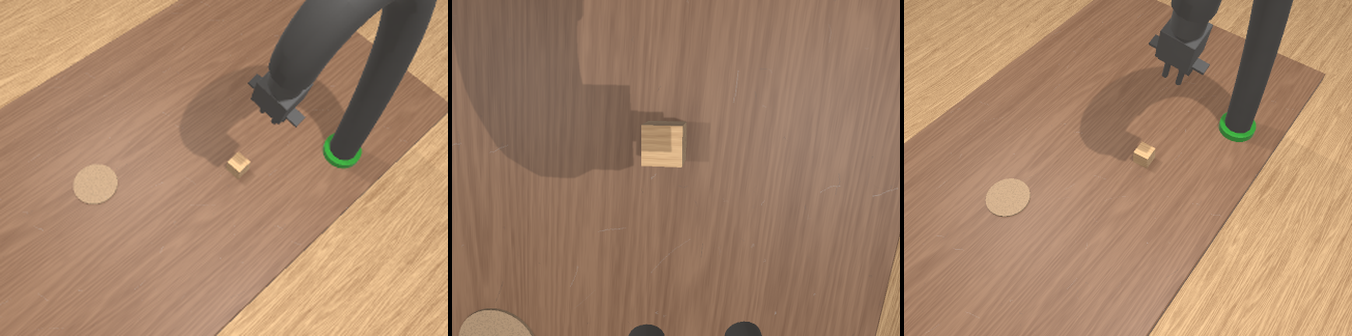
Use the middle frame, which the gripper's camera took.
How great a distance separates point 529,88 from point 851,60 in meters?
0.31

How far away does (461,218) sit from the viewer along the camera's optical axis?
1.496 ft

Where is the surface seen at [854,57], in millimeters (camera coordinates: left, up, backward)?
(-160, 99, -371)

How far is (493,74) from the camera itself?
1.363 ft

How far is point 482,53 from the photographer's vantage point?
1.352 ft

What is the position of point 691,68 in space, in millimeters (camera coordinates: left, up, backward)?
(-15, 94, -390)

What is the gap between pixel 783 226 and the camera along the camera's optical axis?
41.2 centimetres

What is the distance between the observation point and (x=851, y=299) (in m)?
0.42

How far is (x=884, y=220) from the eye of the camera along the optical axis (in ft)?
1.31

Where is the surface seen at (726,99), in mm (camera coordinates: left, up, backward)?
(-48, 65, -392)

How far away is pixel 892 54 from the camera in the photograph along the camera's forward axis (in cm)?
36.6

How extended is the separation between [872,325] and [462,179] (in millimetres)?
464

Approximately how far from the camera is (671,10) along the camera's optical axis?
381mm

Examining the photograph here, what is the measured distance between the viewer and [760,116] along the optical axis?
392 millimetres
